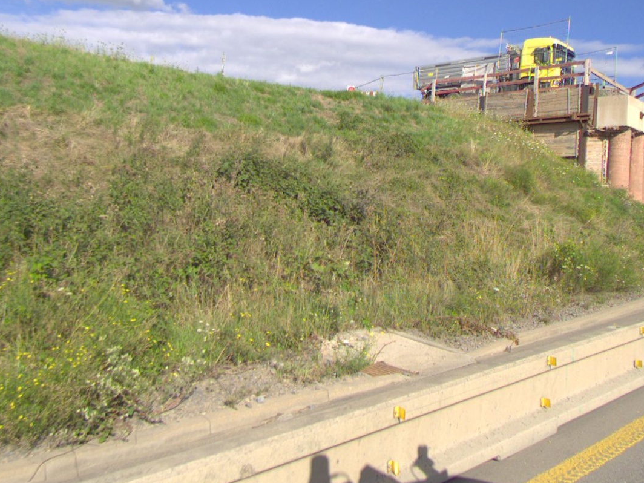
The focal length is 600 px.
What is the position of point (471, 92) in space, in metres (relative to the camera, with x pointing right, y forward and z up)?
(7.51, 30.11, 7.24)

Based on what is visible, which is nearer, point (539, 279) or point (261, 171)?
point (539, 279)

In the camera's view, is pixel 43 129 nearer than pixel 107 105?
Yes

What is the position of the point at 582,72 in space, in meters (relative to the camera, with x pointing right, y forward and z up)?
(11.30, 25.99, 7.06)

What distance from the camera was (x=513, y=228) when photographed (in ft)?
50.2

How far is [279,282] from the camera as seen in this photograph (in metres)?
6.98

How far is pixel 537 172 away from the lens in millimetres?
18854

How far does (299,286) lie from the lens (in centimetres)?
711

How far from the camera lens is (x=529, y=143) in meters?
24.0

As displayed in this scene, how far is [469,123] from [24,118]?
16.5 meters

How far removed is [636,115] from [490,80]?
7.09 meters

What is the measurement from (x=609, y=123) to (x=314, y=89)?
12495mm

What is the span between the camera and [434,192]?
1515 centimetres

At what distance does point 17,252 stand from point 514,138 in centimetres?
1901

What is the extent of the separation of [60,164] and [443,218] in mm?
7794

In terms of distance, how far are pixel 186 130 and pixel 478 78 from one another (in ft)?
63.3

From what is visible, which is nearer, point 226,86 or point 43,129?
point 43,129

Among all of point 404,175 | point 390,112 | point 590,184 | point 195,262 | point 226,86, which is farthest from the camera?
point 590,184

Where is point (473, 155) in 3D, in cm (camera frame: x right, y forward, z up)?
(492, 1951, 270)

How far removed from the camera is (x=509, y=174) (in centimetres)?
1896

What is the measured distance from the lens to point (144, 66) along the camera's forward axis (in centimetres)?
1852

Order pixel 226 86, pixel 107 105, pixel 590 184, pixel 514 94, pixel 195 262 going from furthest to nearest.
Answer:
pixel 514 94 → pixel 590 184 → pixel 226 86 → pixel 107 105 → pixel 195 262

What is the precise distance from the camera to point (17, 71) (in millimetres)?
14306
